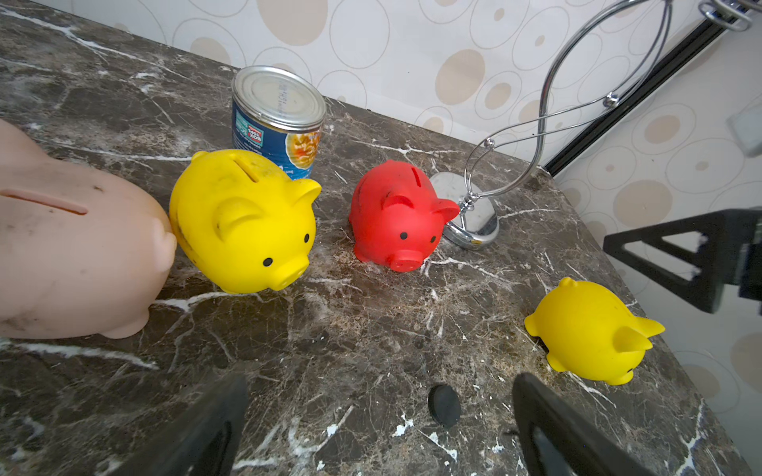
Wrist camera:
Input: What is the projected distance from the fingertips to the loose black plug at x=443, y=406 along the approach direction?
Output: 10.3 cm
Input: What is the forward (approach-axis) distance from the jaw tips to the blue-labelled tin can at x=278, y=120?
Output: 18.5 cm
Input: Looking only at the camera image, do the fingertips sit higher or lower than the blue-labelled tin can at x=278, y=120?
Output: lower
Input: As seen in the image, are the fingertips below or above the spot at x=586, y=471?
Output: above
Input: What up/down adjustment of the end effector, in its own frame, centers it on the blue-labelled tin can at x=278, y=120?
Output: 6.9 cm up
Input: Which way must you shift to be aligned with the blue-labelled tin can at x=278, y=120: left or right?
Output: left
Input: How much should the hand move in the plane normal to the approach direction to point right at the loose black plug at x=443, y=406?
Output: 6.6 cm to the right / 17.2 cm down
